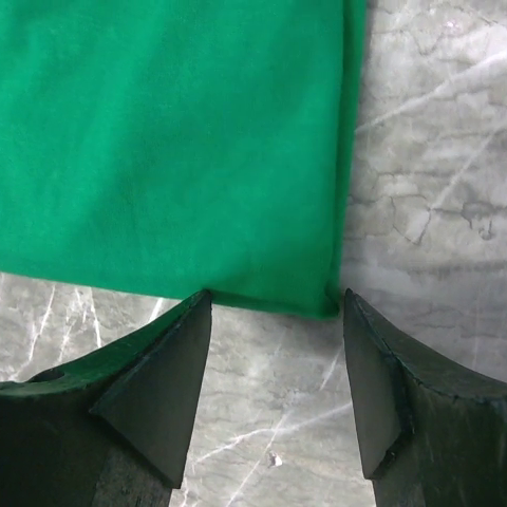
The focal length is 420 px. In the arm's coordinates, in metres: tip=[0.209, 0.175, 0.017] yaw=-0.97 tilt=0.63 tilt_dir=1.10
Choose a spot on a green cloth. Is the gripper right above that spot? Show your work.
Green cloth: pixel (145, 147)
Going straight down, the gripper lands at: (275, 302)
Gap right in the image ≈ -0.041 m
Gap up in the image ≈ 0.055 m
Image right, in the arm's axes = (cos(yaw), sin(yaw)) = (cos(-0.97), sin(-0.97)) = (0.565, -0.825)
Image up, in the arm's axes = (-sin(yaw), cos(yaw)) = (0.825, 0.565)
Move = gap right × image right + gap up × image up = -0.041 × (0.565, -0.825) + 0.055 × (0.825, 0.565) = (0.022, 0.065) m
Target = tip + move = (0.209, 0.175) + (0.022, 0.065) = (0.231, 0.240) m
Distance to move = √(0.022² + 0.065²) = 0.069 m
Lined up (within 0.02 m)? 0.069 ≥ 0.02, so no
